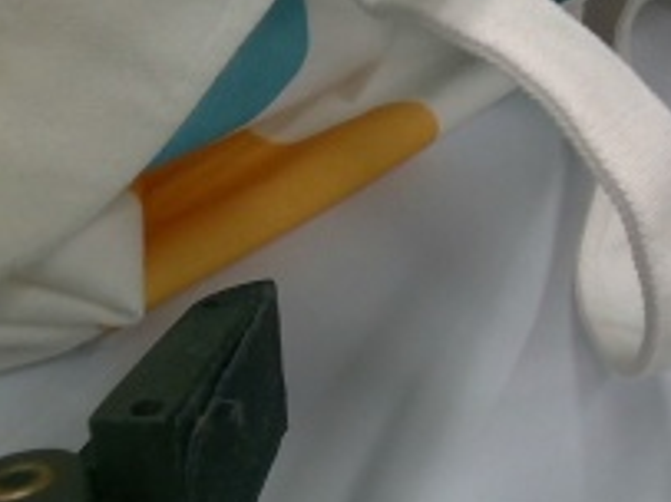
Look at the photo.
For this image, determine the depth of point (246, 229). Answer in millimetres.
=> 190 mm
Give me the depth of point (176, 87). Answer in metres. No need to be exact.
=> 0.13 m
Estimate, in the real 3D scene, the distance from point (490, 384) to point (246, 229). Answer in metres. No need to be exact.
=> 0.07 m
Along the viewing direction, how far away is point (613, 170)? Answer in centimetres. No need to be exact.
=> 9 cm
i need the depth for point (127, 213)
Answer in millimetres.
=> 168 mm
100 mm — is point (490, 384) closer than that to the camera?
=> no
